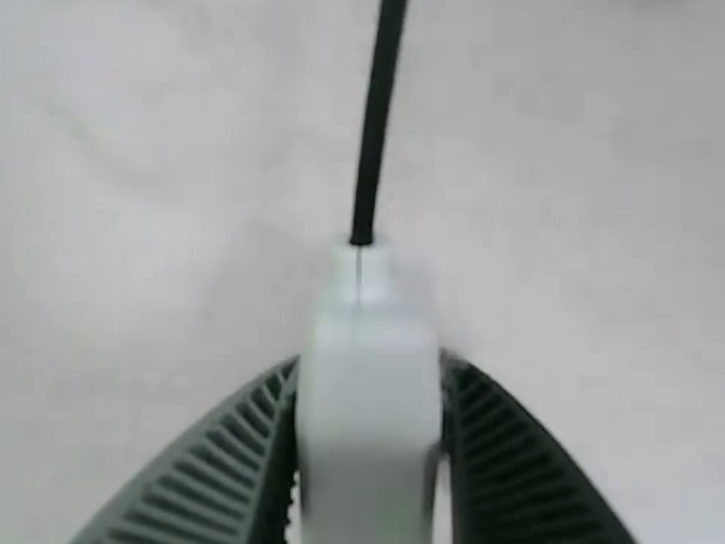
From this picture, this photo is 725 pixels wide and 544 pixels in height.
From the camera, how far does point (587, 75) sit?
0.10 m

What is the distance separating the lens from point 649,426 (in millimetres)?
138

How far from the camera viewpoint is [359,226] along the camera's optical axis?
0.353 feet

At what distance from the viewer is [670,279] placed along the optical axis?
0.12m

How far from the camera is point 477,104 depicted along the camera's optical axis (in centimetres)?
10.8

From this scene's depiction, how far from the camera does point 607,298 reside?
124 millimetres

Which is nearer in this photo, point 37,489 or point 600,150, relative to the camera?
point 600,150

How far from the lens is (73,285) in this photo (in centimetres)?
12.7

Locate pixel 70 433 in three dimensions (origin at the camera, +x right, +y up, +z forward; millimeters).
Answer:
(-62, -34, 143)

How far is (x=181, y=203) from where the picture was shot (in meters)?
0.12

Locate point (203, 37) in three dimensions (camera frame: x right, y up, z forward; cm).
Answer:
(-2.5, 3.8, 10.5)

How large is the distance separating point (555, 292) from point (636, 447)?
4.3 centimetres

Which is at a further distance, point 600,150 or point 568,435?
point 568,435

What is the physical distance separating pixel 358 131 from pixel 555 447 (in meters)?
0.06

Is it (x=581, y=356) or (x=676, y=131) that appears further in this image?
(x=581, y=356)

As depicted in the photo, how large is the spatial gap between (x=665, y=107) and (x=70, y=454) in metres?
0.14

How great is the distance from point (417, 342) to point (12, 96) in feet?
0.26

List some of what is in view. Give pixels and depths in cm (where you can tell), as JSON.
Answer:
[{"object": "white moulded plug", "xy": [363, 474], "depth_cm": 10.7}, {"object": "black cord", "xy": [375, 95]}]
